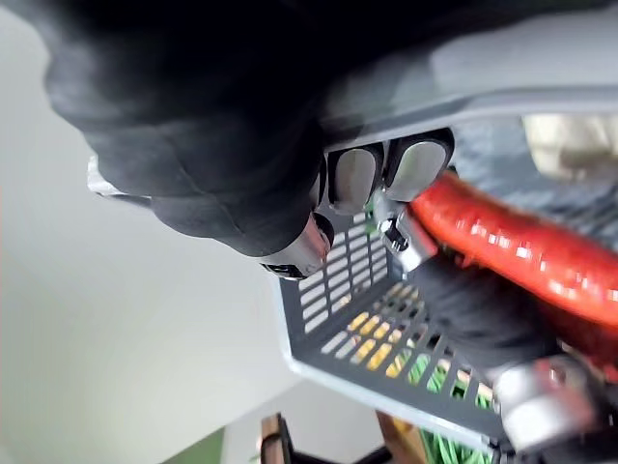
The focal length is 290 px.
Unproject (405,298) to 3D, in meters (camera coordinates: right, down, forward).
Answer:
(0.147, 0.078, 0.411)

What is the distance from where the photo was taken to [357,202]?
0.352 ft

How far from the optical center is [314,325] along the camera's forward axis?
0.35 metres

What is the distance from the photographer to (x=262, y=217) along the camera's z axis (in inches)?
2.82

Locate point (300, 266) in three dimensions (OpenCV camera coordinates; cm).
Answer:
(0.0, 0.9, 11.0)

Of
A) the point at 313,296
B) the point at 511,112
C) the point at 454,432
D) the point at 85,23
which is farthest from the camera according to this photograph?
the point at 313,296

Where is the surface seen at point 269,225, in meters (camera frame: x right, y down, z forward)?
(-0.008, -0.005, 0.076)

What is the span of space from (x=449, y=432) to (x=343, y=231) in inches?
8.79

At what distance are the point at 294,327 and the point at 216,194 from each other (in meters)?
0.28

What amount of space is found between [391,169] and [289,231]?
43 mm

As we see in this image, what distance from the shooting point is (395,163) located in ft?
0.32

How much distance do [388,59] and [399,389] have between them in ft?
0.98

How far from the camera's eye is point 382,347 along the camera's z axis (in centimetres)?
34.5

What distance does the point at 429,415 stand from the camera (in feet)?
0.85

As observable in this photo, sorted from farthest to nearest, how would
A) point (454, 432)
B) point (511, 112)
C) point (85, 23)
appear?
point (454, 432), point (511, 112), point (85, 23)

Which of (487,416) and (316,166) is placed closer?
(316,166)

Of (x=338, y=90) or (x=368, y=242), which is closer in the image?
(x=338, y=90)

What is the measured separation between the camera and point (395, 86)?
6.1 centimetres

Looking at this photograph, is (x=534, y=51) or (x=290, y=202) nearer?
(x=534, y=51)

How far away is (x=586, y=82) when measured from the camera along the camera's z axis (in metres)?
0.05

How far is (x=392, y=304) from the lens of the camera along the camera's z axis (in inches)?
16.20

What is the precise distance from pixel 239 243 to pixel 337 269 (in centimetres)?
29.4
